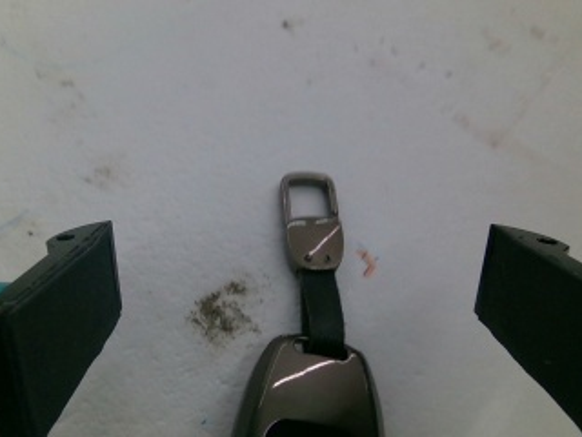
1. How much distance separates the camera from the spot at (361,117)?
The distance from the camera to the spot at (361,117) is 0.188 metres.
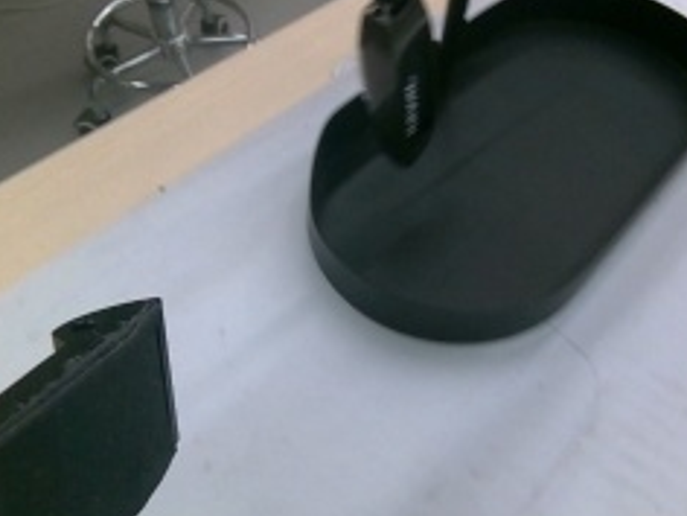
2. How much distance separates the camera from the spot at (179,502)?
The distance from the camera to the spot at (179,502) is 0.251 metres.
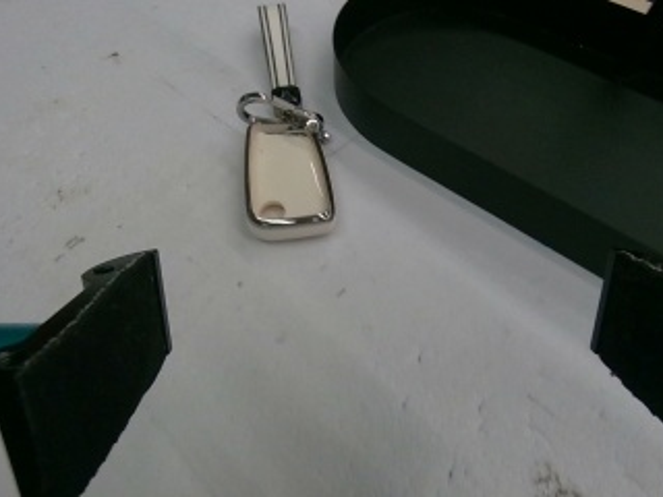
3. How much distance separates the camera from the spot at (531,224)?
The distance from the camera to the spot at (531,224) is 0.204 metres.
